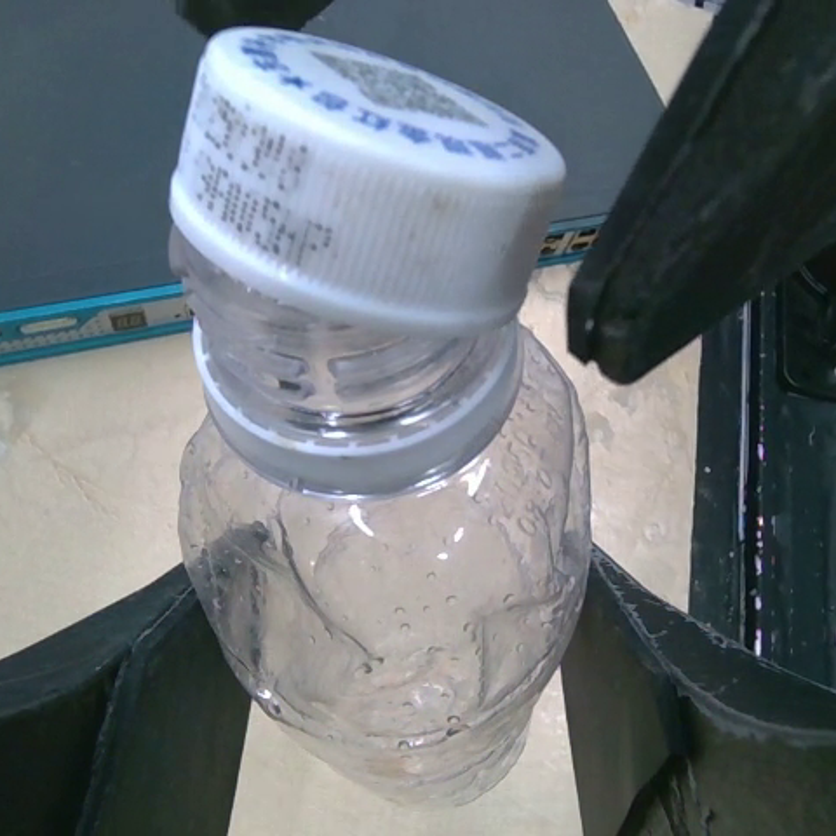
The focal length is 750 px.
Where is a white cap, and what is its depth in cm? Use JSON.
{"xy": [366, 187], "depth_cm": 5.0}
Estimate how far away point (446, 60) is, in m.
0.457
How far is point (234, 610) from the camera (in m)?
0.096
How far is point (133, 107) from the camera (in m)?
0.395
